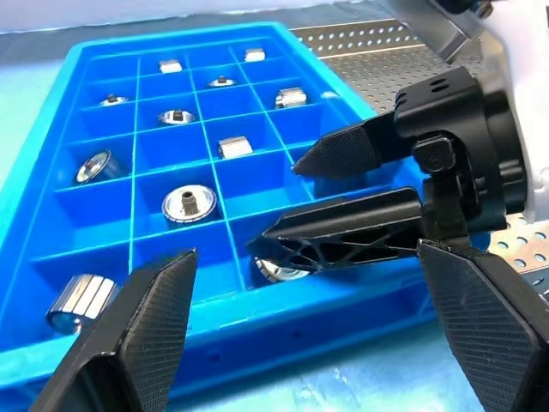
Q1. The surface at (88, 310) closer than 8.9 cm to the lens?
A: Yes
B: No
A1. B

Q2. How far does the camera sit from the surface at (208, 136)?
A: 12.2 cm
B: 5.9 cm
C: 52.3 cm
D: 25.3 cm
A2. D

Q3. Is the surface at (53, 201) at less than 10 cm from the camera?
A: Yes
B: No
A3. B

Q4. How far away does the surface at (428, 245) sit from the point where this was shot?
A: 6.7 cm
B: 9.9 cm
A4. B

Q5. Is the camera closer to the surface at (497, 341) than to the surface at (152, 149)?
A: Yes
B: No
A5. A

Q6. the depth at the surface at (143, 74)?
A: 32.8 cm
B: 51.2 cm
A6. A

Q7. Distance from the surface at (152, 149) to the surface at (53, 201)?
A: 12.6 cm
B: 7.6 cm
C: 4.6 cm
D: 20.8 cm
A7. B

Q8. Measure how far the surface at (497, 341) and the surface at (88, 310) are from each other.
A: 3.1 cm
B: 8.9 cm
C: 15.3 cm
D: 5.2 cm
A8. C

